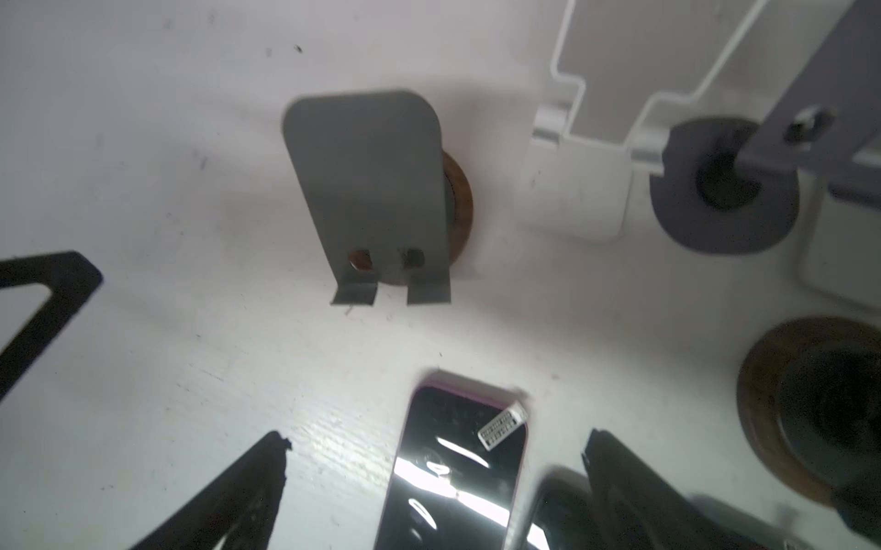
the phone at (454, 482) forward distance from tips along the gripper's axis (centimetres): 5
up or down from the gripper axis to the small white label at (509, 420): down
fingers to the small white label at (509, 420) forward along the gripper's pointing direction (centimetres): 6
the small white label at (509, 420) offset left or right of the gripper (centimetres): right: 4
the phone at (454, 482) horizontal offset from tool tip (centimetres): right: 1
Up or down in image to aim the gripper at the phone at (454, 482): down
